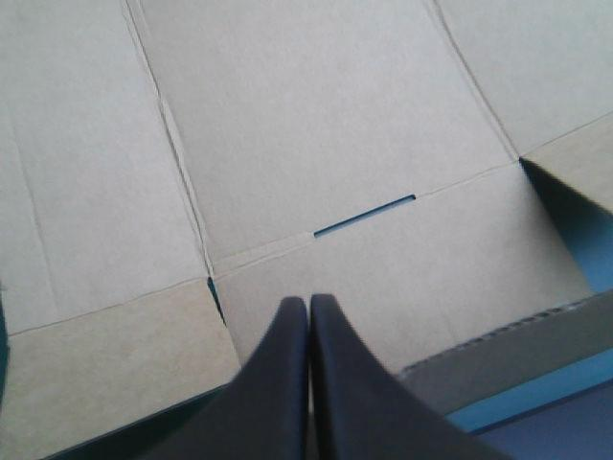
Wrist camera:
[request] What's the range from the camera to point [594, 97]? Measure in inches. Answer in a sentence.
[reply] Measured from the camera, point [594, 97] is 10.2 in away.
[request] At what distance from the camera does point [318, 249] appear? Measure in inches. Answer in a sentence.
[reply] Measured from the camera, point [318, 249] is 9.8 in away.
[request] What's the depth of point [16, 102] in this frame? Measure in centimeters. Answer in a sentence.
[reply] The camera sees point [16, 102] at a depth of 28.6 cm.
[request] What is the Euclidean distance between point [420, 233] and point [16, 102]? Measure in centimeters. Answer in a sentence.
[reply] Point [420, 233] and point [16, 102] sit about 24.7 cm from each other.
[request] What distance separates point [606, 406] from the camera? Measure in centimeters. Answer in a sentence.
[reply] The camera is separated from point [606, 406] by 21.6 cm.
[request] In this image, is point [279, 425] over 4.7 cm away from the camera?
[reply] Yes.
